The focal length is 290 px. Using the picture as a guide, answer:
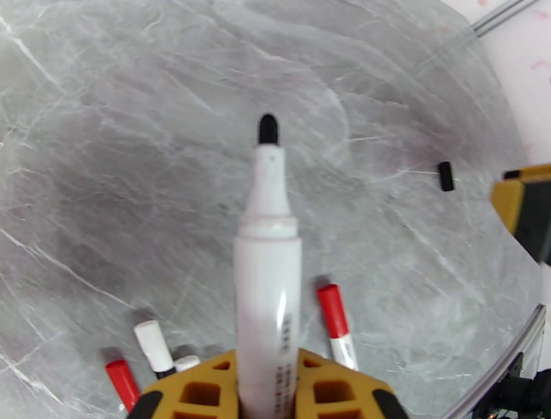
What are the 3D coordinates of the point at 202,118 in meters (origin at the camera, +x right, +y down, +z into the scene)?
(-0.048, -0.071, 0.196)

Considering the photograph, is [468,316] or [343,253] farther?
[468,316]

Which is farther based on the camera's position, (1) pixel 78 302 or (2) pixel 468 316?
(2) pixel 468 316

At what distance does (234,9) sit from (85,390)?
341mm

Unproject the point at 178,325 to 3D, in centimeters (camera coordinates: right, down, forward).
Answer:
(-5.9, 7.0, 17.2)

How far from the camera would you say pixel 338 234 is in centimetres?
21.8

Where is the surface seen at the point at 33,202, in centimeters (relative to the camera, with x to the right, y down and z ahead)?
(-16.4, -1.1, 14.7)

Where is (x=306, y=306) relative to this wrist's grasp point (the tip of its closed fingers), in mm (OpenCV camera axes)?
(24, 15, 112)

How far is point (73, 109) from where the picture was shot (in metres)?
0.163

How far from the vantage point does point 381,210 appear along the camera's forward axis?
236mm

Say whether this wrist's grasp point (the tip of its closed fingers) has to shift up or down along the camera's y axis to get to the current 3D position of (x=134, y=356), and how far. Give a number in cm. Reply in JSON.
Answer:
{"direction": "down", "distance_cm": 4.3}

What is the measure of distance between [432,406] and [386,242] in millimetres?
219

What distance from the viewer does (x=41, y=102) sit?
153mm

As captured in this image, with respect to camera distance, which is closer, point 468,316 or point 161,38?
point 161,38

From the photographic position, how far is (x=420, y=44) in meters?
0.312

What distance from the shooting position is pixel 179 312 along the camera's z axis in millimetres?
173

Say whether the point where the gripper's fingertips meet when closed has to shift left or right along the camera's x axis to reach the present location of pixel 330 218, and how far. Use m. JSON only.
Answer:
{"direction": "right", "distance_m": 0.044}

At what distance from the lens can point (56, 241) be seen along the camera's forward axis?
15.1 centimetres

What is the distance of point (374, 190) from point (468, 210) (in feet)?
0.520

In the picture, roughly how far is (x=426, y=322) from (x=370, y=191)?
0.473ft

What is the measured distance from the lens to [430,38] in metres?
0.328

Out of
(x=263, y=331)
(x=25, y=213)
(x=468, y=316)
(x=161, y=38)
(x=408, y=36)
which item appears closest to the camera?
(x=263, y=331)

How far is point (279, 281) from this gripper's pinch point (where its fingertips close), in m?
0.050

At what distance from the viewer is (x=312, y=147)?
22.1cm

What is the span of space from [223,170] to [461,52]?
19.77 inches

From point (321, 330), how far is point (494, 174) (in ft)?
1.178

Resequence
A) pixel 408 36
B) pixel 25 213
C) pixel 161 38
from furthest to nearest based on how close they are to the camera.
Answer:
pixel 408 36 > pixel 161 38 > pixel 25 213
